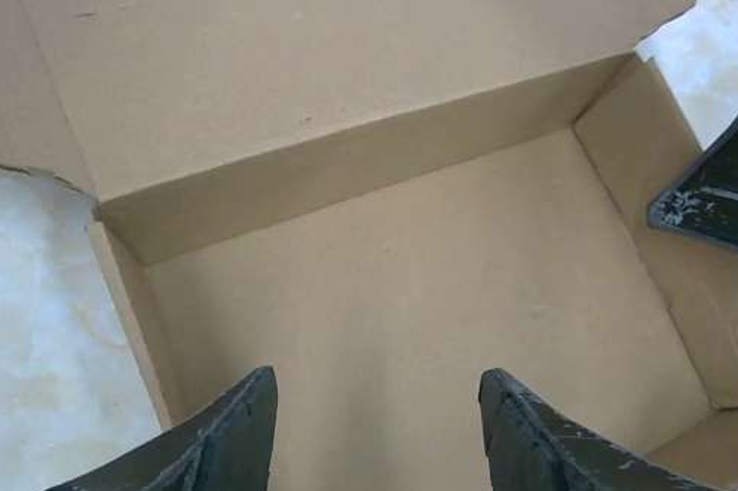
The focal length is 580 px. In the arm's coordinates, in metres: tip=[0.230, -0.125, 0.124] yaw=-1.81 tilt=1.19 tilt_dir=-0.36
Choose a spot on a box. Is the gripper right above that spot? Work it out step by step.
Box: at (371, 171)
Where the gripper would land: (315, 427)
Error right in the picture ≈ 0.017 m
Error up in the picture ≈ 0.112 m
Picture right, in the arm's axes = (cos(yaw), sin(yaw)) = (cos(-1.81), sin(-1.81)) = (-0.237, -0.972)
Picture up, in the arm's axes = (-sin(yaw), cos(yaw)) = (0.972, -0.237)
Move = error right × picture right + error up × picture up = 0.017 × (-0.237, -0.972) + 0.112 × (0.972, -0.237) = (0.105, -0.043) m
Target = tip + move = (0.230, -0.125) + (0.105, -0.043) = (0.335, -0.168) m
Length of the move = √(0.105² + (-0.043)²) = 0.113 m
Lined up (within 0.02 m)? 0.113 ≥ 0.02, so no
